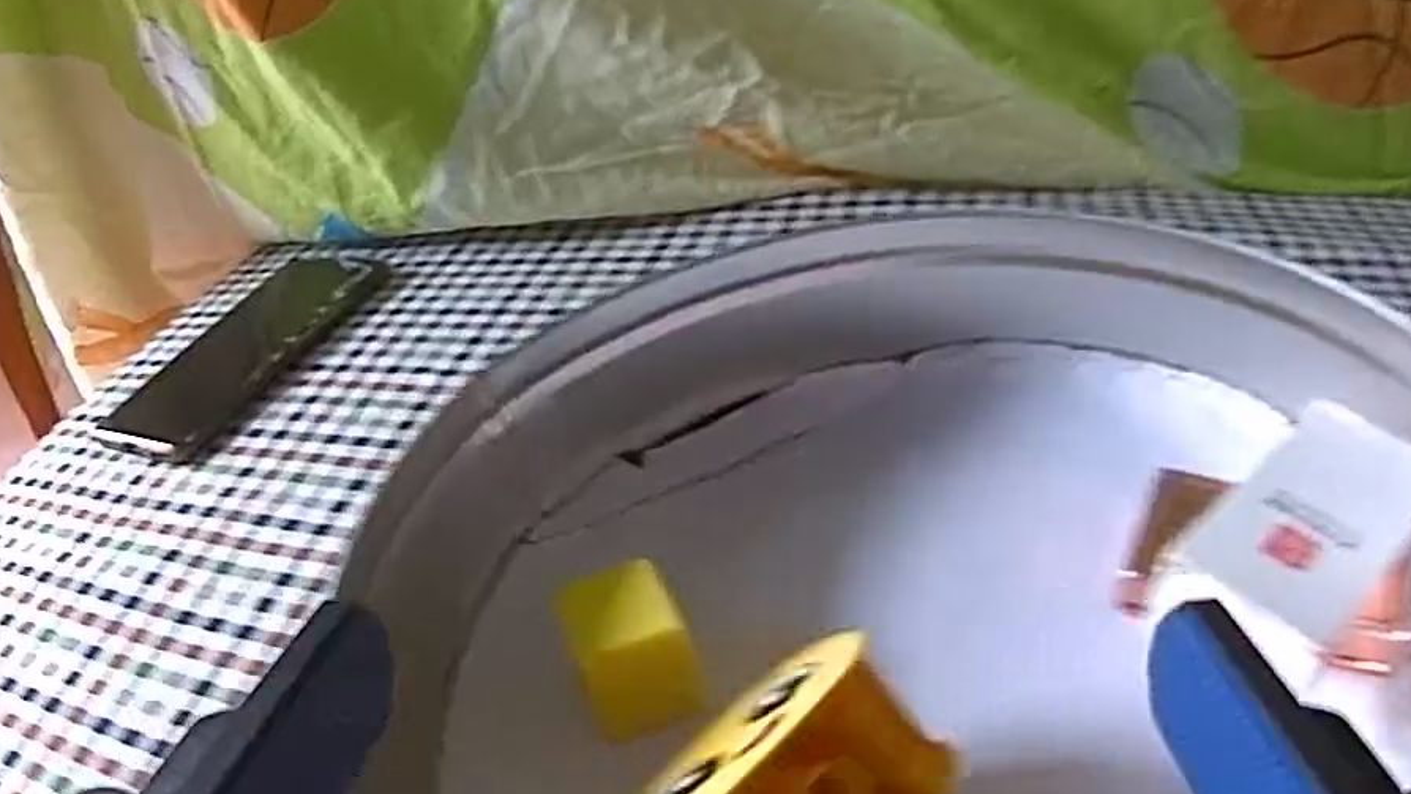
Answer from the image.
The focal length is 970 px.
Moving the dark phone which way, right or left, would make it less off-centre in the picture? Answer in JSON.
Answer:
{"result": "right"}
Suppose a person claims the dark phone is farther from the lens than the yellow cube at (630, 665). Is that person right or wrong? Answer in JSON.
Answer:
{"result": "right"}
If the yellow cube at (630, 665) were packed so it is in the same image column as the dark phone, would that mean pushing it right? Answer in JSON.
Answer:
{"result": "no"}
